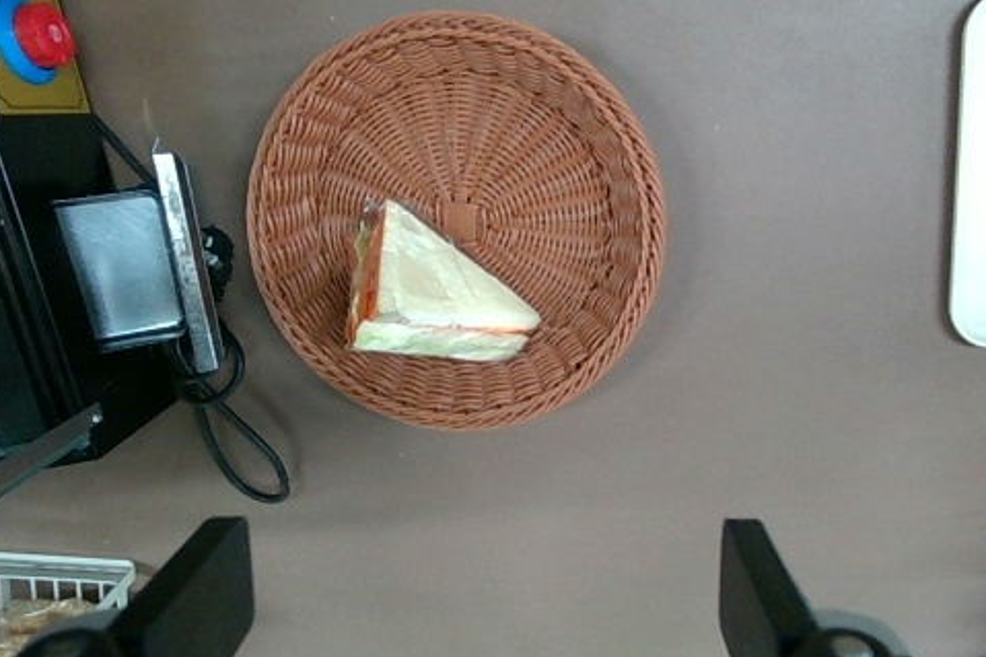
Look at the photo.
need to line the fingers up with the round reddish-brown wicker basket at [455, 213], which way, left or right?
Left, I think.
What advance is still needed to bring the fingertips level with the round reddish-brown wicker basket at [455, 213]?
Estimated 43.6 centimetres.
